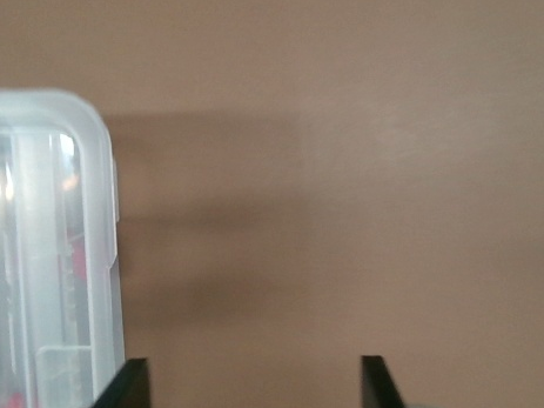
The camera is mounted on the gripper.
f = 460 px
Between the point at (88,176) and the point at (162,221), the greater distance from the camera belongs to the point at (162,221).
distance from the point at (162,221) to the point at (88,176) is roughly 19.1 cm
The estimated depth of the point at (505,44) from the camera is 41.0 cm.
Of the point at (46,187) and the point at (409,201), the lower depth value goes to the point at (46,187).
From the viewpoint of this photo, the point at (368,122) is 42.5 cm away.
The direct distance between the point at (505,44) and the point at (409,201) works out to 16.9 cm.
